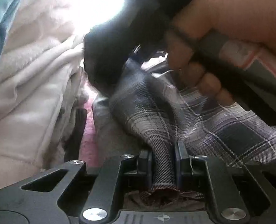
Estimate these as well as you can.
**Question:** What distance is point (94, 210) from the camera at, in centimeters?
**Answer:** 7 cm

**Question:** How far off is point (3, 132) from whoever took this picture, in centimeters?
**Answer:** 15 cm

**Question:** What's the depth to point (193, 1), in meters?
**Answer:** 0.12 m

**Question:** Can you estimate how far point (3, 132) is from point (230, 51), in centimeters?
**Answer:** 16 cm

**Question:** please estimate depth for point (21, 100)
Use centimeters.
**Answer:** 17 cm

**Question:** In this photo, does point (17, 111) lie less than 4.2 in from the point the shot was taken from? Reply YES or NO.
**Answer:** NO

